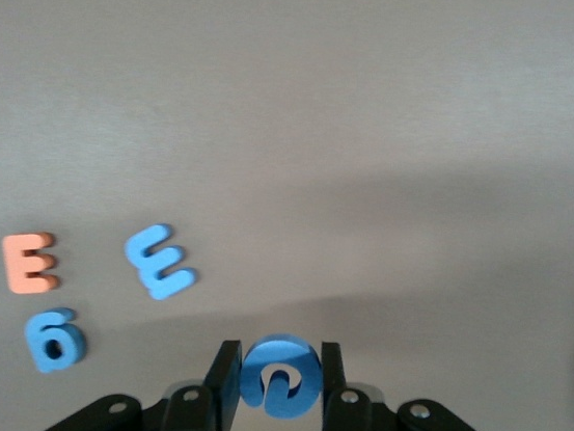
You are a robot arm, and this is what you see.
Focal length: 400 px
* **the spot at pixel (279, 212) z distance from camera (millimeters):** 221
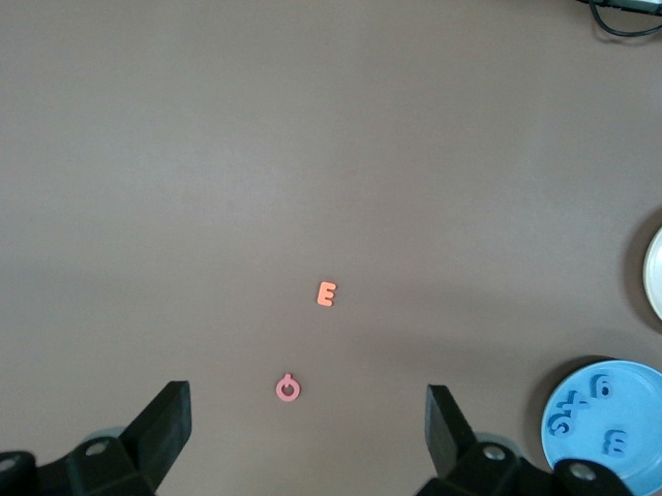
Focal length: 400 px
* **the spot at pixel (124, 386) z distance from camera (millimeters):** 574
